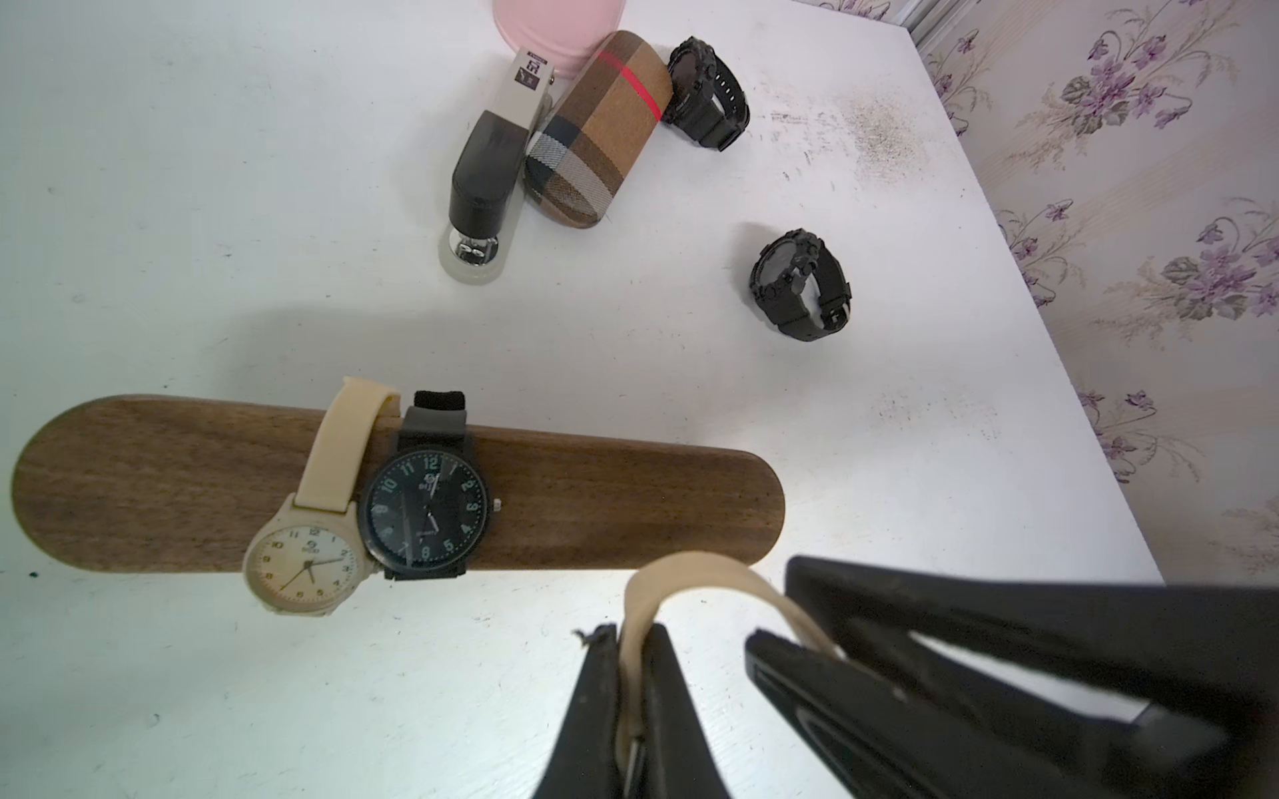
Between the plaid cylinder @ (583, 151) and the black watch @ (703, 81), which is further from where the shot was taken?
The black watch

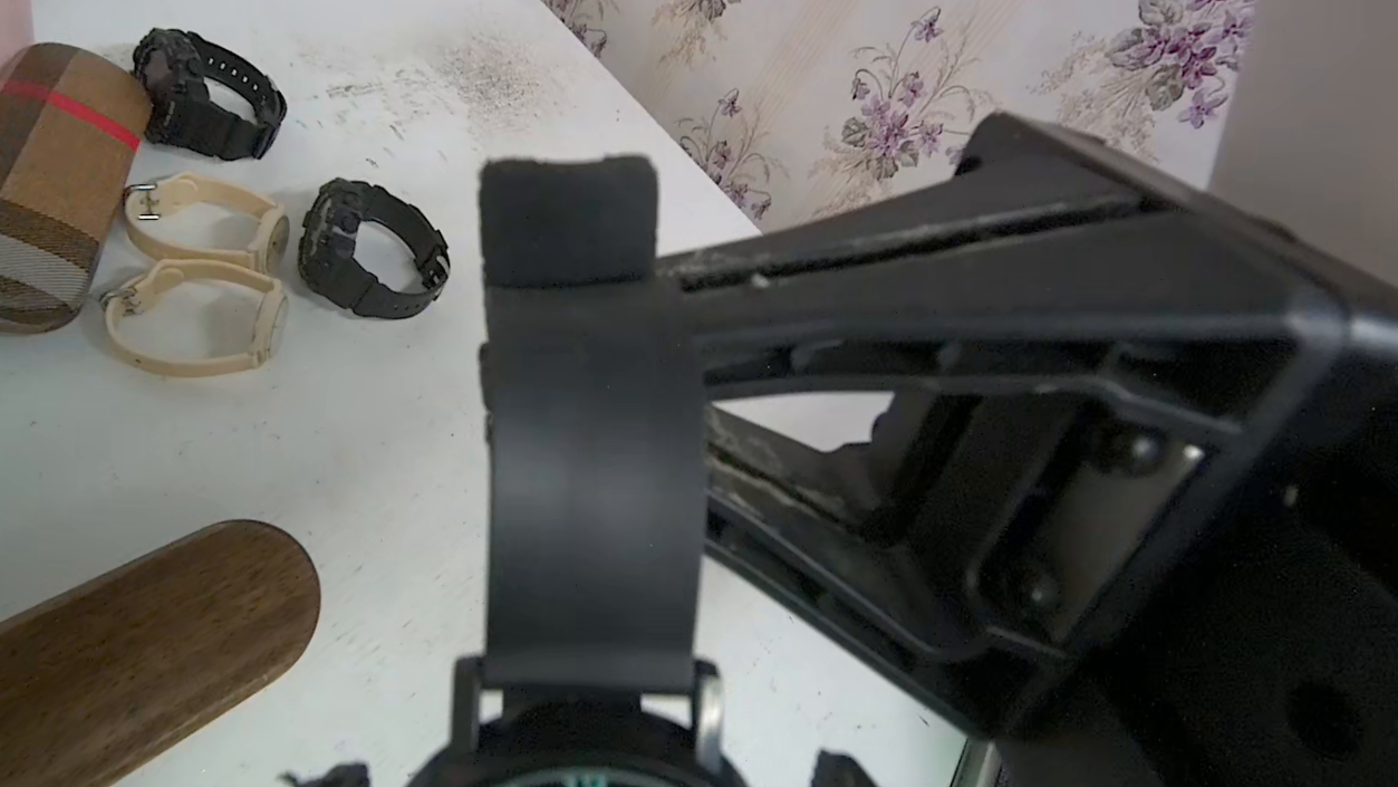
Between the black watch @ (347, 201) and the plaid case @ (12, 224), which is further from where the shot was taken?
The black watch

